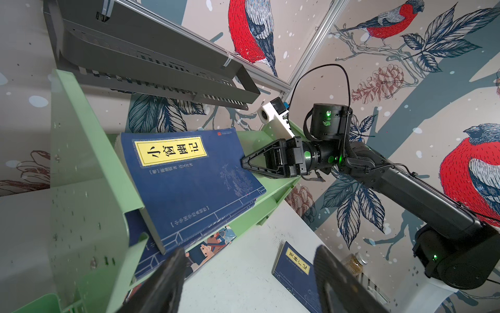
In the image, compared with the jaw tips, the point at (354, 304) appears lower.
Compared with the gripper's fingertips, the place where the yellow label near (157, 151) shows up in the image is higher.
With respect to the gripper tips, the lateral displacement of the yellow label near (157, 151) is 11.5 cm left.
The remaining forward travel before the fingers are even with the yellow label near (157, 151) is 14.2 cm.
